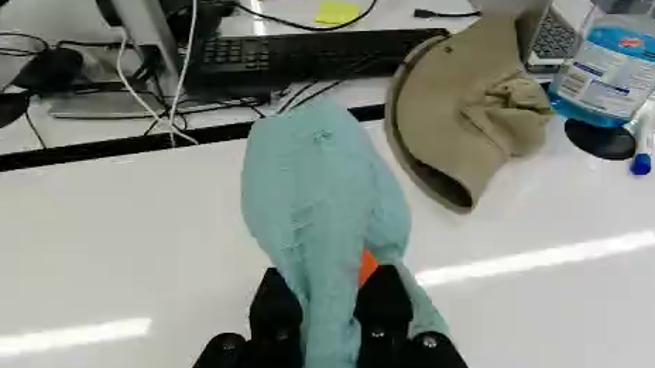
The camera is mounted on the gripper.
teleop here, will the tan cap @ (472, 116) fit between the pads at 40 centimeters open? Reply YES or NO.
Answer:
YES
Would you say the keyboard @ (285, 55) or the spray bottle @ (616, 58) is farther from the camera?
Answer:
Probably the keyboard.
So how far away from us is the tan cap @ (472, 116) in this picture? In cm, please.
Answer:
Looks like 42.1 centimeters.
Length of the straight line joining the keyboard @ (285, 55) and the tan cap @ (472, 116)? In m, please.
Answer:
Straight line: 0.283 meters.
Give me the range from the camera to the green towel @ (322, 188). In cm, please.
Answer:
The depth is 12.3 centimeters.
